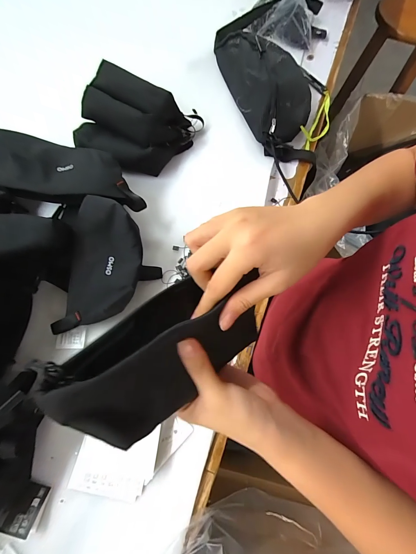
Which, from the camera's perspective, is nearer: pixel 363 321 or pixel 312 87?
pixel 363 321

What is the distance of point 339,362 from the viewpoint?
258mm

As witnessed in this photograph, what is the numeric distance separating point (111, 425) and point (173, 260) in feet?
0.957

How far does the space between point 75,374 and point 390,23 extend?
1.316 meters

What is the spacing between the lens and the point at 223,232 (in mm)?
204

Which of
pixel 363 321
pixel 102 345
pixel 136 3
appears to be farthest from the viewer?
pixel 136 3

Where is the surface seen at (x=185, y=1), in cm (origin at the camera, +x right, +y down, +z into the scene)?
(-5.8, -74.7, 69.3)

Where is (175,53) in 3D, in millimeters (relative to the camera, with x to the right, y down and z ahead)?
(-105, -742, 854)

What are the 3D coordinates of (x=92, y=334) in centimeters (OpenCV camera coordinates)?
(-17.8, 8.8, 41.7)

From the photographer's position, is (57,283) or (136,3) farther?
(136,3)

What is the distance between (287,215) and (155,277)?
0.904ft

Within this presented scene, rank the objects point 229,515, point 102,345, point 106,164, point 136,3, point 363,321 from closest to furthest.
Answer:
point 102,345
point 363,321
point 229,515
point 106,164
point 136,3

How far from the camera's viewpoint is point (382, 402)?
19.1cm

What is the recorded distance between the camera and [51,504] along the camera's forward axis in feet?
1.186

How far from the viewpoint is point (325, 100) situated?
0.528 m

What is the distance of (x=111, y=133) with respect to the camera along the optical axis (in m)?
0.478

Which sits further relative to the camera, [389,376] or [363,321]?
[363,321]

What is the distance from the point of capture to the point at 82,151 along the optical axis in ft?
1.405

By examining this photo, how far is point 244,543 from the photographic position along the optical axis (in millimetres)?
320

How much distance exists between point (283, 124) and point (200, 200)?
0.205 m

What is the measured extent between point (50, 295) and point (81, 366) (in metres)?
0.309

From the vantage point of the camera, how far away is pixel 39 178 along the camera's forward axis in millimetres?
402

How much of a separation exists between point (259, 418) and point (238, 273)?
12.4 centimetres
